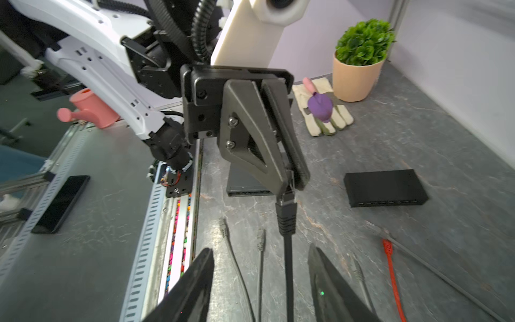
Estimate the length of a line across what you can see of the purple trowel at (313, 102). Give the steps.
True span ≈ 6.2 cm
Endpoints: (308, 108), (322, 93)
Apparent span = √((322 - 308)² + (108 - 93)²) = 21 px
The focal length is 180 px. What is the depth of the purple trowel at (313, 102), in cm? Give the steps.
Depth = focal length × true span / apparent span = 180 × 6.2 / 21 = 53.1 cm
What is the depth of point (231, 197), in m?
0.457
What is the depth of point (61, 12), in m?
0.227
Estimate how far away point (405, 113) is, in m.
0.518
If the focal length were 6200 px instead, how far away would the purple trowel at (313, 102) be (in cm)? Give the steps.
Depth = focal length × true span / apparent span = 6200 × 6.2 / 21 = 1830.5 cm
